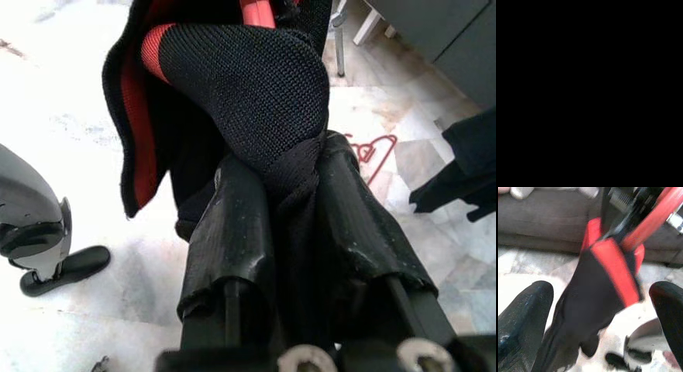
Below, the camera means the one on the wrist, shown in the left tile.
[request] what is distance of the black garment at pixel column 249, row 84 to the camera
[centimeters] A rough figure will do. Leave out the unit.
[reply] 7
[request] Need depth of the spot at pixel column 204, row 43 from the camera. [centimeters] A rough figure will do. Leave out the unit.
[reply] 8
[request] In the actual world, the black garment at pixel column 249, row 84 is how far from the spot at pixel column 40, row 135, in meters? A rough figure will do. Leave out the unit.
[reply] 1.00
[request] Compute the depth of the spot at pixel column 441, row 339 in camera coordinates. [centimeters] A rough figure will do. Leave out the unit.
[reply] 6
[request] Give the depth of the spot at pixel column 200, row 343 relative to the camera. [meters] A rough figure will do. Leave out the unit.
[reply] 0.06
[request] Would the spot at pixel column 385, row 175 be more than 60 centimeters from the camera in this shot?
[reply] Yes
